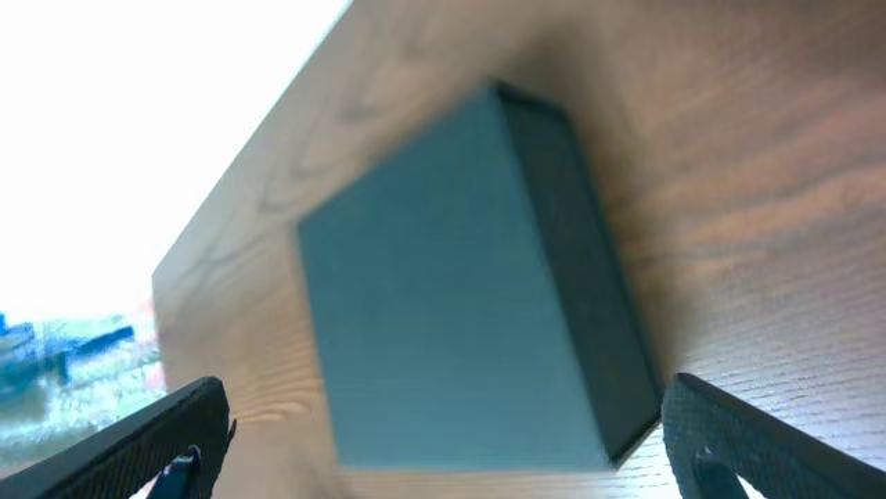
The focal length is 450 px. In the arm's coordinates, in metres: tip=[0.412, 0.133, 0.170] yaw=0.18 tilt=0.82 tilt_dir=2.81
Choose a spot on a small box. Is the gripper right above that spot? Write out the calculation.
Small box: pixel (487, 369)
Spot straight below the gripper: (688, 299)
Offset right in the picture ~ -0.066 m
Offset up in the picture ~ -0.032 m
Picture right, in the arm's axes = (cos(yaw), sin(yaw)) = (cos(0.18), sin(0.18)) = (0.984, 0.179)
Picture up, in the arm's axes = (-sin(yaw), cos(yaw)) = (-0.179, 0.984)
Move = offset right * picture right + offset up * picture up = -0.066 * (0.984, 0.179) + (-0.032) * (-0.179, 0.984) = (-0.059, -0.043) m
New position = tip + move = (0.412, 0.133) + (-0.059, -0.043) = (0.353, 0.090) m
Distance to move = sqrt((-0.059)**2 + (-0.043)**2) = 0.073 m
Lined up (within 0.02 m)? 0.073 >= 0.02, so no
